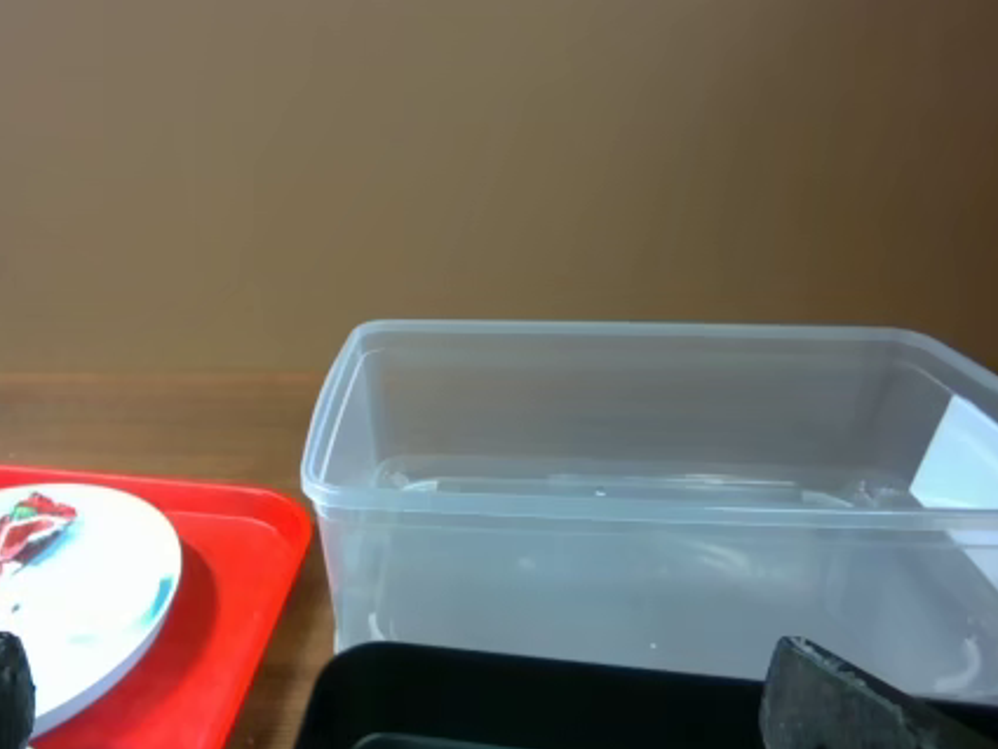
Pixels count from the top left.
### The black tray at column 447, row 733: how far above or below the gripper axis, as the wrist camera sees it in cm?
Approximately 17.9 cm down.

